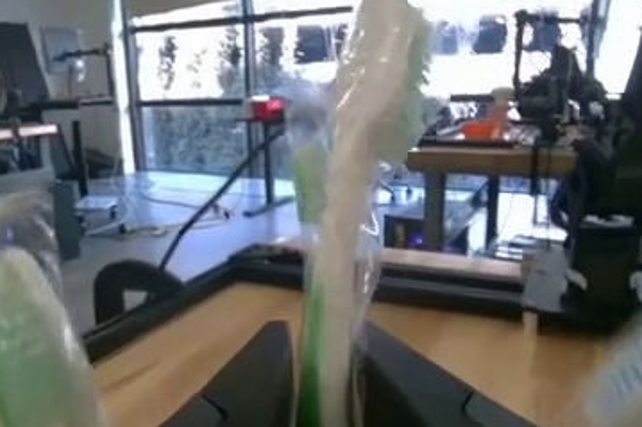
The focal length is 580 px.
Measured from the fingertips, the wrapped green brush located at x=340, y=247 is 2.2 centimetres away.
